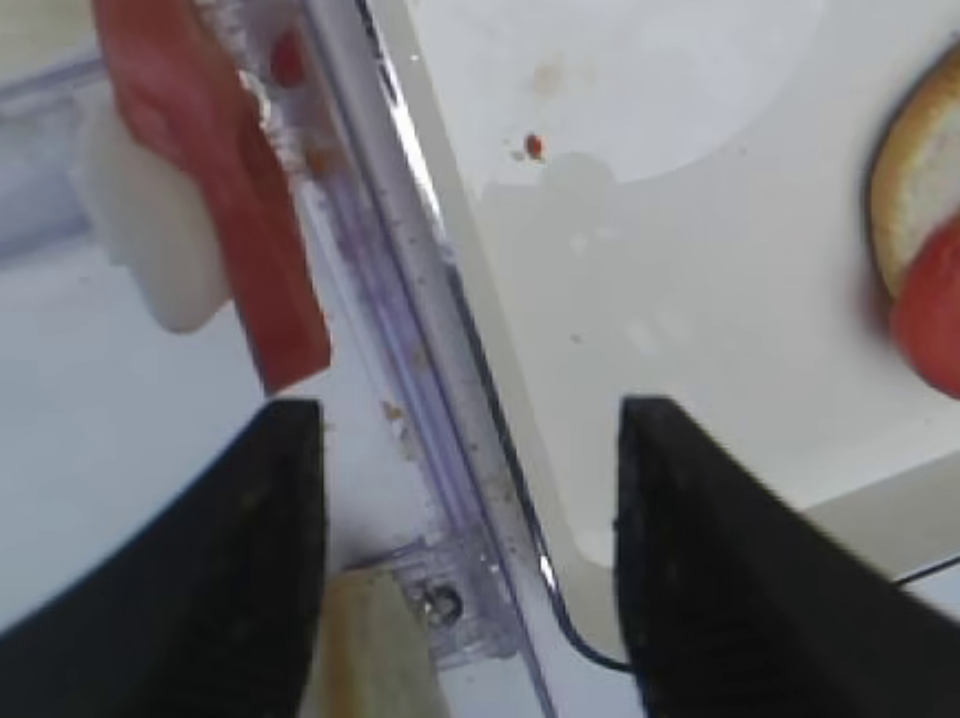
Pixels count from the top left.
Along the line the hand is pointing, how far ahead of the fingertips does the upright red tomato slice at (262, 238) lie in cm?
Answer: 5.0 cm.
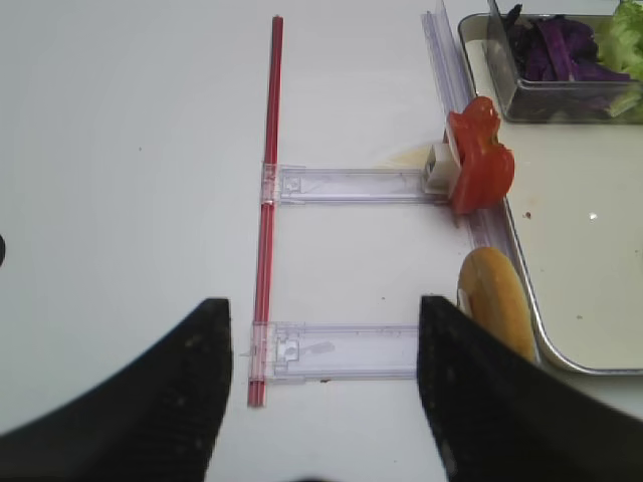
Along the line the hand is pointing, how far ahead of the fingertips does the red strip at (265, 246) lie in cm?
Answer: 24.0 cm.
